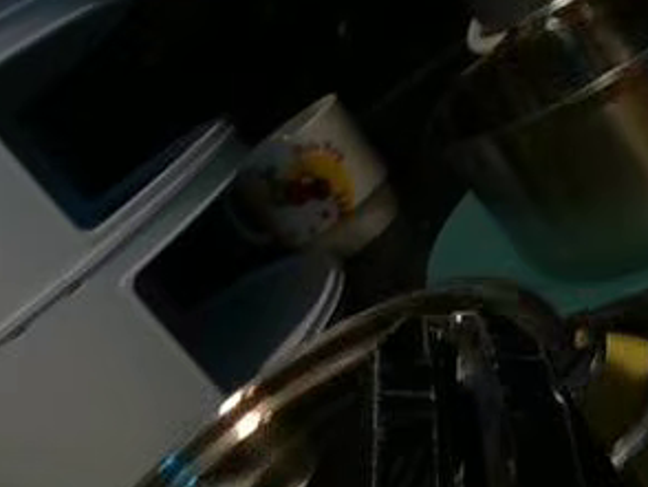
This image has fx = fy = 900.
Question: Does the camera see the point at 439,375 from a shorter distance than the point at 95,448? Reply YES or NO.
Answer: YES

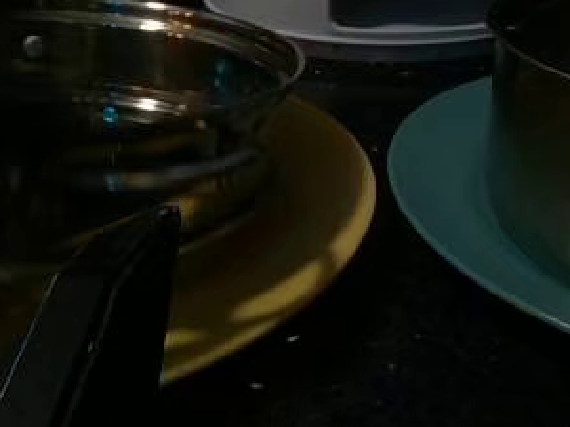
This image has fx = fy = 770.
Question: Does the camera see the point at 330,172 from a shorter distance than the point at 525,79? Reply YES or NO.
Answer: NO

